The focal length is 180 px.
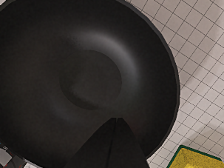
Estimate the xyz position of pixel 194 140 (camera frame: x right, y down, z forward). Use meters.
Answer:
(0.113, 0.077, 0.233)

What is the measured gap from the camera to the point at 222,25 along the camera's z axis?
0.185 m

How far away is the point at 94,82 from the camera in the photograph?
219 millimetres

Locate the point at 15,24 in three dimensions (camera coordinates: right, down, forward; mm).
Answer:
(-85, -52, 173)

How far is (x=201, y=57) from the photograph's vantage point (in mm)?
198

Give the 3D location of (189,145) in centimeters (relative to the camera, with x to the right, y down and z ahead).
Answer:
(10.8, 8.5, 23.7)

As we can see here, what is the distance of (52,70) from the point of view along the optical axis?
0.219 metres

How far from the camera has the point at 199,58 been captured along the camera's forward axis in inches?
7.82

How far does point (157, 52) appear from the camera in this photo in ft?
0.551

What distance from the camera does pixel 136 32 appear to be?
0.171 meters

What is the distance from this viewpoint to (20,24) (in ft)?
0.577

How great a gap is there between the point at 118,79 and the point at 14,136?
12.7 cm

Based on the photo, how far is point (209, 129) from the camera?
22.6 centimetres
